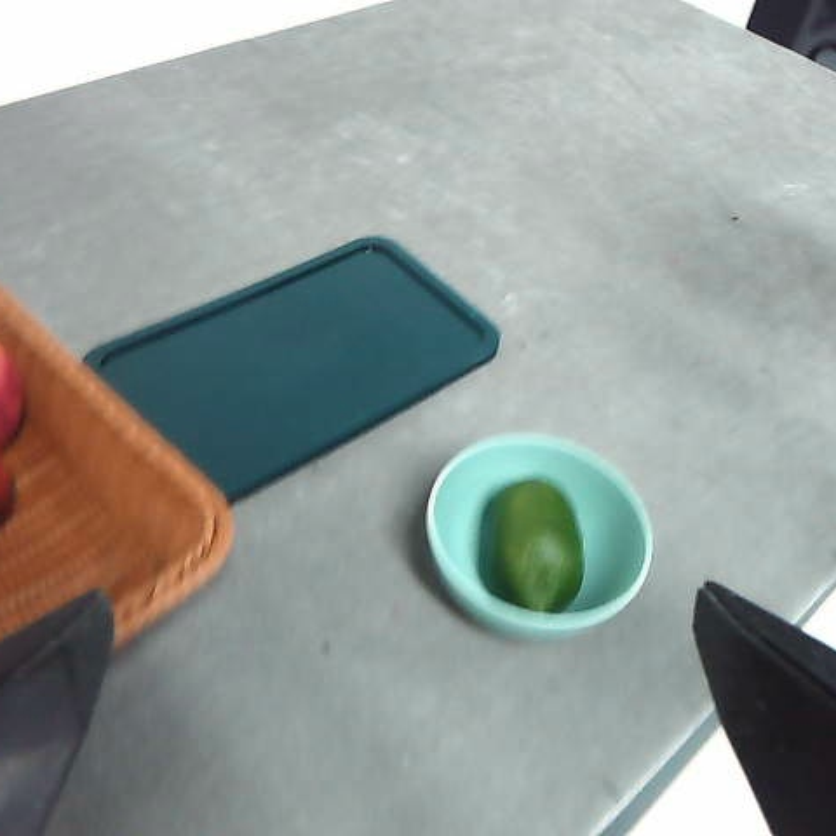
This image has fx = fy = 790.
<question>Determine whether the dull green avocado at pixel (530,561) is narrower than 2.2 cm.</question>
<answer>no</answer>
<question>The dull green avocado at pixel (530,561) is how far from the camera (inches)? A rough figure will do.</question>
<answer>17 in</answer>
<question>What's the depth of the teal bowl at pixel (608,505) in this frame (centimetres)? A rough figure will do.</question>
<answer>46 cm</answer>
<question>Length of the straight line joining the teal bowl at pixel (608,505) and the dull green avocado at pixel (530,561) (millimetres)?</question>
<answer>65 mm</answer>
